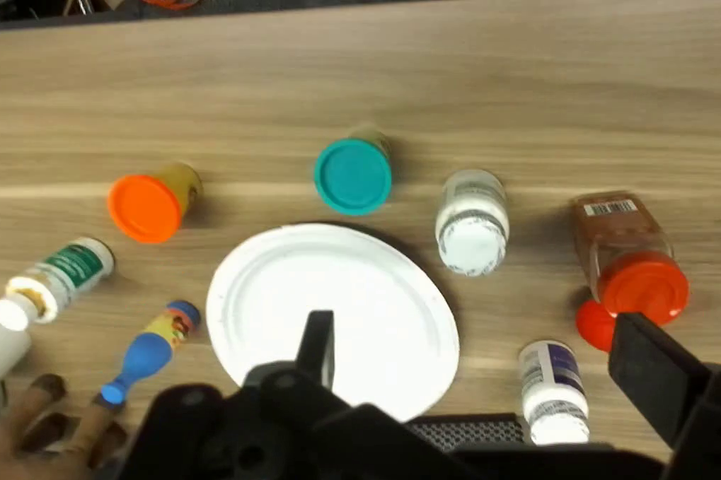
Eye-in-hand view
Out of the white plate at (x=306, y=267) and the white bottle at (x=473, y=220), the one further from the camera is the white plate.
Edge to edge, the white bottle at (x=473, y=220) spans 0.043 m.
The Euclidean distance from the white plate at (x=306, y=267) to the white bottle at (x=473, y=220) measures 0.175 m.
